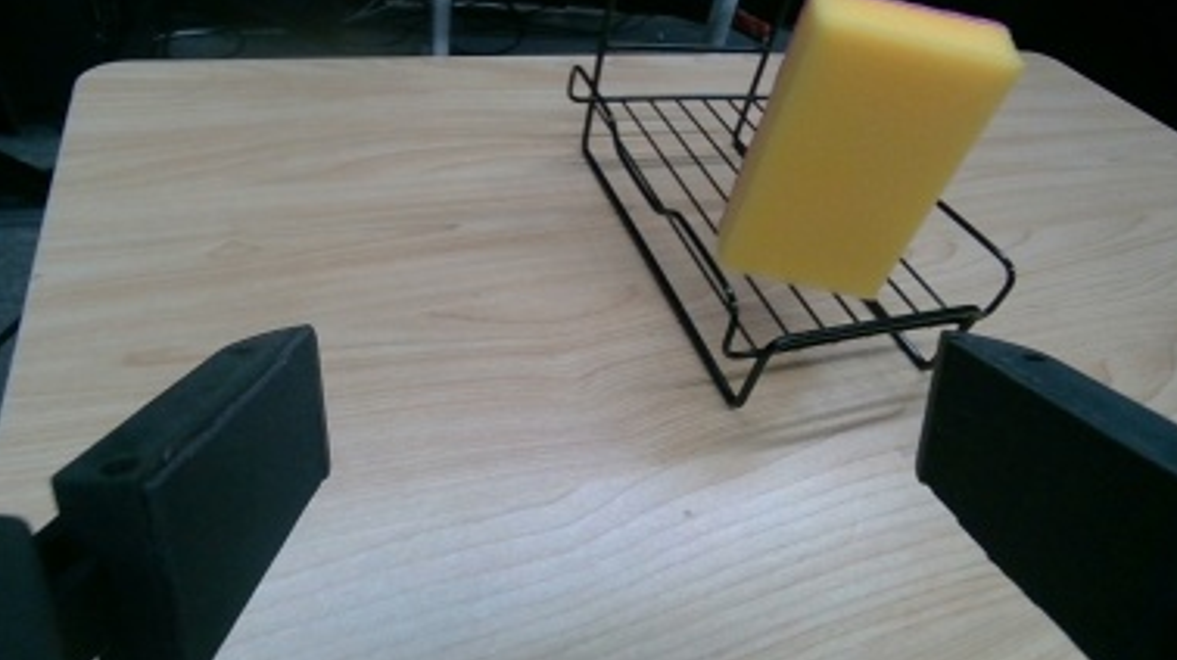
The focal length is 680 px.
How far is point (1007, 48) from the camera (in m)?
0.222
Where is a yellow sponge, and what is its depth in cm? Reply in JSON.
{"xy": [898, 73], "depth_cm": 22.6}
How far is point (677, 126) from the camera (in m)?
0.445
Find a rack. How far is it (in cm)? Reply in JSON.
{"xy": [664, 141], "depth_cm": 42.9}
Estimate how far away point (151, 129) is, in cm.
35.4
